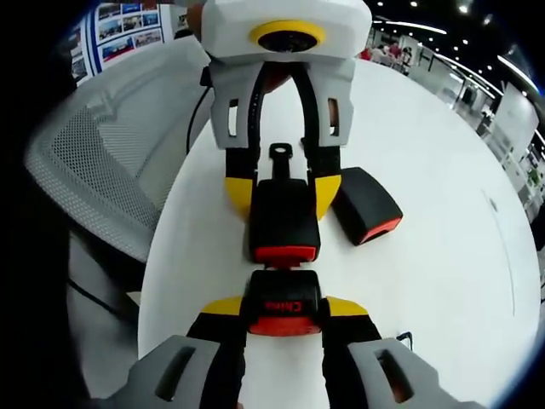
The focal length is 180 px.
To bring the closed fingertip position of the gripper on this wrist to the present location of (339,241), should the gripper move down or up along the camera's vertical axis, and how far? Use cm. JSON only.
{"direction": "up", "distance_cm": 3.4}

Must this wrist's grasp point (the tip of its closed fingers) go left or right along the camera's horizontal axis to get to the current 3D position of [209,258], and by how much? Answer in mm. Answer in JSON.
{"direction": "left", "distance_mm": 64}

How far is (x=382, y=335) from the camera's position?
10.5cm

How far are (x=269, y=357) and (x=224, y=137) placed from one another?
0.166 metres

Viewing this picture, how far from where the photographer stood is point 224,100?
0.334 feet

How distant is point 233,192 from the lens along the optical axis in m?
0.143

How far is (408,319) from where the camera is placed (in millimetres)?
109

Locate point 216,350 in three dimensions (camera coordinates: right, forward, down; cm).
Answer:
(-2.3, 5.0, 5.3)

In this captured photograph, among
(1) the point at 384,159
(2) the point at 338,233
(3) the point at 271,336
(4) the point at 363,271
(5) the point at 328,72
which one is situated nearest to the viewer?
(5) the point at 328,72

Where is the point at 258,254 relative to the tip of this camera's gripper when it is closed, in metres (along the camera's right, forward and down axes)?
(-0.018, 0.003, -0.030)

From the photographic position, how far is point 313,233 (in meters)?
0.130

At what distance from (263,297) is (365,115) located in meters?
0.365

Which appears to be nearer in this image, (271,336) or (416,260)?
(271,336)

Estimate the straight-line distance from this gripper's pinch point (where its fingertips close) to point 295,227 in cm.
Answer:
5.1

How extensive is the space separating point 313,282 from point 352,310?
0.036 meters

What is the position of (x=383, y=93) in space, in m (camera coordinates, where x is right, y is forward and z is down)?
(0.341, 0.415, -0.379)

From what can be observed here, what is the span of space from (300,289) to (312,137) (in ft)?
0.353

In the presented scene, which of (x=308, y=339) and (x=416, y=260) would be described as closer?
(x=308, y=339)

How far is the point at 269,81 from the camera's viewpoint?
0.117 metres

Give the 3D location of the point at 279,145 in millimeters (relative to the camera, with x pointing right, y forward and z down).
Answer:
(2, 220, -84)

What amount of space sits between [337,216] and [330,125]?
8.6cm

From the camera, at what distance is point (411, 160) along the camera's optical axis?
0.224 m

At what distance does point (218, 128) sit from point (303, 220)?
0.304ft

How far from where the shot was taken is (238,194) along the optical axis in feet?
0.474

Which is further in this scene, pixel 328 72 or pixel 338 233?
pixel 338 233

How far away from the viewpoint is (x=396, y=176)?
202 mm

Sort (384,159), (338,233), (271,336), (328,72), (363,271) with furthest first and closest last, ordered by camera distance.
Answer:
(384,159)
(338,233)
(363,271)
(271,336)
(328,72)
